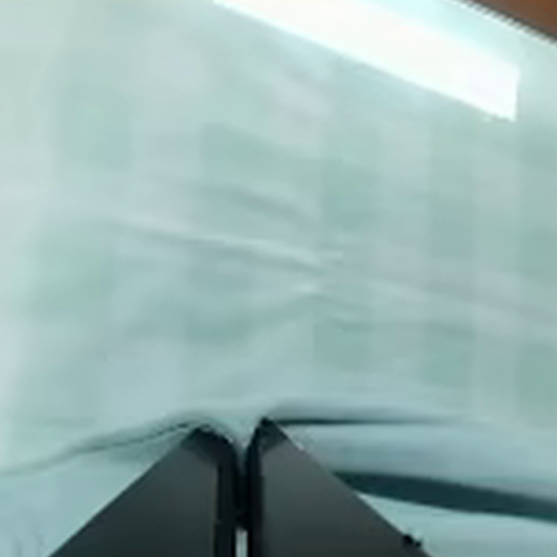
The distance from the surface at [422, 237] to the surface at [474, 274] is 4.5 centimetres.
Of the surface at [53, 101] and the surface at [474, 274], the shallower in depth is the surface at [53, 101].
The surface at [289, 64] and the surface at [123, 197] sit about 13.2 centimetres from each other.
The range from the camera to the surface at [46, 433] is 39.4 centimetres.
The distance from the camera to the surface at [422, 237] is 53.7 centimetres.
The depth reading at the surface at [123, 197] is 43.9 centimetres.
